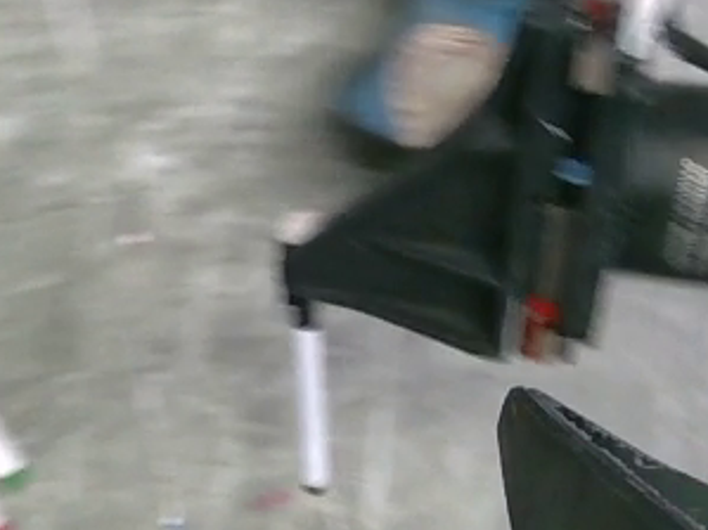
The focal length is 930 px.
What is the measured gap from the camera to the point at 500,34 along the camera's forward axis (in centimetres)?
55.7

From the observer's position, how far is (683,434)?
59.2 centimetres

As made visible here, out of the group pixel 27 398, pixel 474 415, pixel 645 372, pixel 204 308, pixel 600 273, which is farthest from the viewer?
pixel 645 372

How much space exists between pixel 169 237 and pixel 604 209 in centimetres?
22.2

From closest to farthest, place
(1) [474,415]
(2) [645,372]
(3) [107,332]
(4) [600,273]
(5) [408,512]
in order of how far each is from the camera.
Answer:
(4) [600,273], (3) [107,332], (5) [408,512], (1) [474,415], (2) [645,372]

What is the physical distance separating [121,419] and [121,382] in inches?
0.63

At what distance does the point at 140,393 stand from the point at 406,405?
143 millimetres

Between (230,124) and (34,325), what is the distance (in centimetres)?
14.0

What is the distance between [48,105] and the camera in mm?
392

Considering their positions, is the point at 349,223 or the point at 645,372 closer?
the point at 349,223

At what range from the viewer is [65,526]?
35.5 cm

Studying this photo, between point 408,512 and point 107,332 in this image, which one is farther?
point 408,512

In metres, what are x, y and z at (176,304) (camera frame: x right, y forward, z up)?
(-0.079, 0.407, -0.017)

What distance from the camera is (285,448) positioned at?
0.422 meters

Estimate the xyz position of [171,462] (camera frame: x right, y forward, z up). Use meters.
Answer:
(-0.078, 0.388, -0.084)

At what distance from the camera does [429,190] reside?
27.8 cm

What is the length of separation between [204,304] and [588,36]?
228mm

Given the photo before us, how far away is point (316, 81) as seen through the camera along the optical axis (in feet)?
1.582

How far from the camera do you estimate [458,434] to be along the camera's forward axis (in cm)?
48.5

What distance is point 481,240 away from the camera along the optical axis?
0.278m

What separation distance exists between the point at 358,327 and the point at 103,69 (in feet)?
0.569

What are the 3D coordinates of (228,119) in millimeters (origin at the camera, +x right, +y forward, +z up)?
(-61, 446, 70)

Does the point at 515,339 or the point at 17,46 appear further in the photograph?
the point at 17,46
